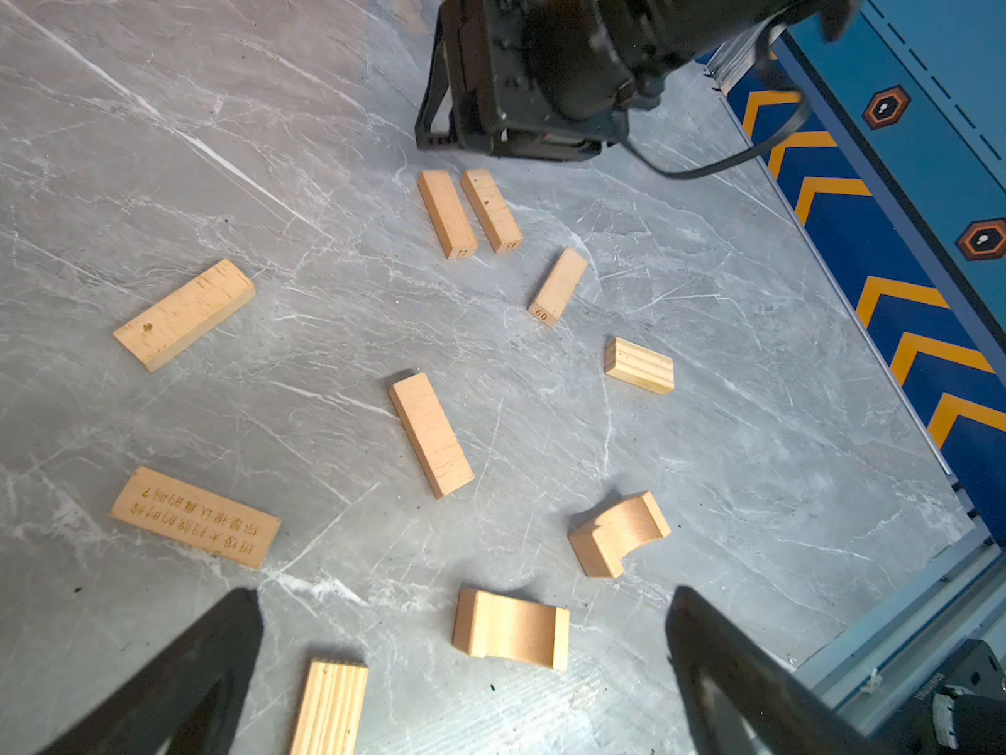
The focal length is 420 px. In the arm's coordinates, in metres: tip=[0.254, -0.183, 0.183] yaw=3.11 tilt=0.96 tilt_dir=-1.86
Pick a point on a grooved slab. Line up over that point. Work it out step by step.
Grooved slab: pixel (204, 302)
Going straight down, the gripper lands at: (357, 599)
Gap right in the picture ≈ -0.109 m
Gap up in the picture ≈ 0.152 m
Picture right, in the arm's axes = (cos(yaw), sin(yaw)) = (cos(3.11), sin(3.11)) = (-1.000, 0.032)
Picture up, in the arm's axes = (-sin(yaw), cos(yaw)) = (-0.032, -1.000)
Move = gap right × picture right + gap up × picture up = -0.109 × (-1.000, 0.032) + 0.152 × (-0.032, -1.000) = (0.104, -0.155) m
New position = tip + move = (0.254, -0.183) + (0.104, -0.155) = (0.358, -0.338) m
Distance to move = √(0.104² + (-0.155)²) = 0.187 m
Lined up before the move (within 0.02 m)? 0.187 ≥ 0.02, so no
